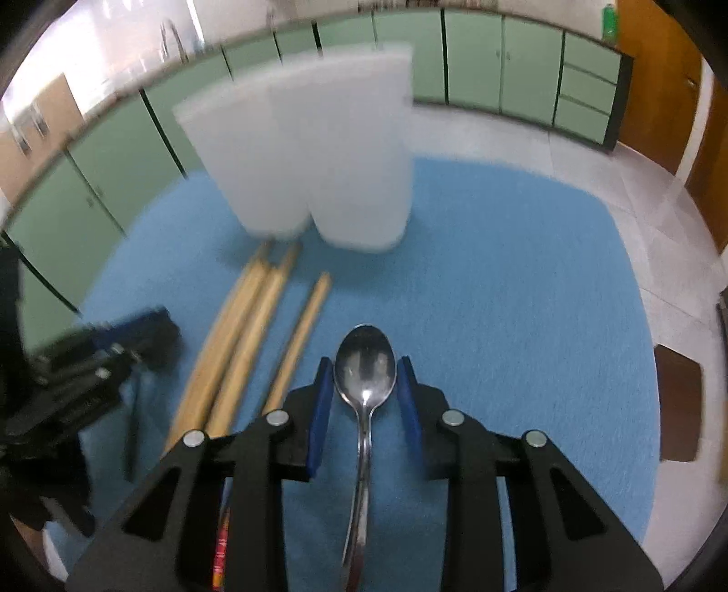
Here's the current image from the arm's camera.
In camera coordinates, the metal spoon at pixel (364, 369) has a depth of thirteen centimetres.
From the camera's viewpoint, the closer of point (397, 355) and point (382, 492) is point (382, 492).
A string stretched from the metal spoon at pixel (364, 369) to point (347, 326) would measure four centimetres.
